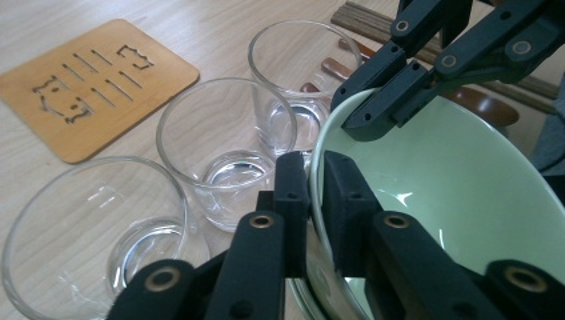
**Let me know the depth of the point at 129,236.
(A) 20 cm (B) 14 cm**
(A)

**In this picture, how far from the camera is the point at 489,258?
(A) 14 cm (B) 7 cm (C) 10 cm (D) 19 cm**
(A)

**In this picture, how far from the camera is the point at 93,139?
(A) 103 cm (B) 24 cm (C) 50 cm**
(B)

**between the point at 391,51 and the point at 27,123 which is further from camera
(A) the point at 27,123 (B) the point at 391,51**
(A)

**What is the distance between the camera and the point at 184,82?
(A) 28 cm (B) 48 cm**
(A)

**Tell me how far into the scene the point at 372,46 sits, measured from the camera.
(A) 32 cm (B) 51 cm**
(A)

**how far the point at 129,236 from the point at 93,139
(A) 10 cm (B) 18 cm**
(A)

